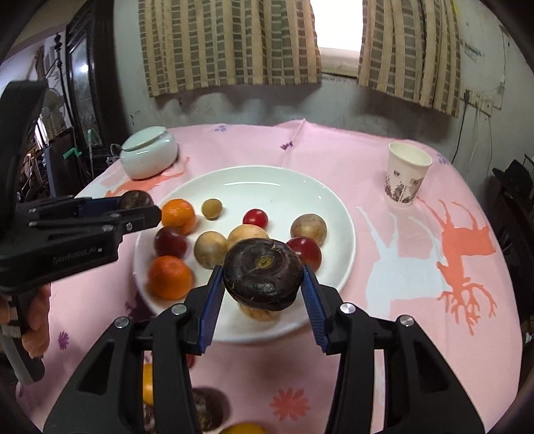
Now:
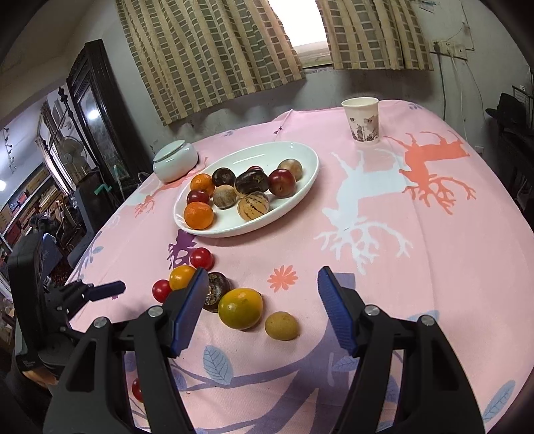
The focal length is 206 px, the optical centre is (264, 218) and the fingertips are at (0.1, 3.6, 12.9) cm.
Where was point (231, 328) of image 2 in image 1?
out of view
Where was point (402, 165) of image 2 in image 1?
[440, 255]
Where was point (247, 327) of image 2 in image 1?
out of view
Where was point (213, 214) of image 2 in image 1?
[192, 277]
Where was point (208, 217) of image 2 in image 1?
[185, 284]
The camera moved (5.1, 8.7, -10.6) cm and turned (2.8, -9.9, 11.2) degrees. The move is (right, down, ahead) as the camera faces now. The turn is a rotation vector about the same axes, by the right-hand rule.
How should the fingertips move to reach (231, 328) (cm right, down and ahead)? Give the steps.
Same point in image 1: out of view, so can't triangulate
Depth ≈ 16.7 cm
Right of the camera ≈ -3.1 cm
Down from the camera ≈ 10.0 cm
Offset = (right, down, depth) − fingertips = (-3.1, 10.0, 16.7) − (0.1, 3.6, 12.9) = (-3.2, 6.4, 3.8) cm
Between the fingers? no
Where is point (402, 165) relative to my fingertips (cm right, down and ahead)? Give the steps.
Same point in image 1: (440, 255)
Lens distortion: too large to triangulate
Depth ≈ 25.2 cm
Right of the camera ≈ 20.8 cm
Down from the camera ≈ -8.0 cm
Offset = (right, down, depth) − fingertips = (20.8, -8.0, 25.2) − (0.1, 3.6, 12.9) = (20.7, -11.6, 12.3) cm
Between the fingers? no
